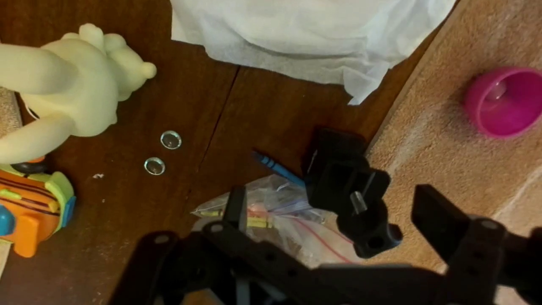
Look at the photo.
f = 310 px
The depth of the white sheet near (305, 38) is 0.239 metres.
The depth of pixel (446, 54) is 0.254 metres.
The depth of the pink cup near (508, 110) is 0.269 metres.
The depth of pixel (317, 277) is 0.082 metres.
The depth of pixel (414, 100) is 0.269 metres.
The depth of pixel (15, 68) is 0.143 metres.
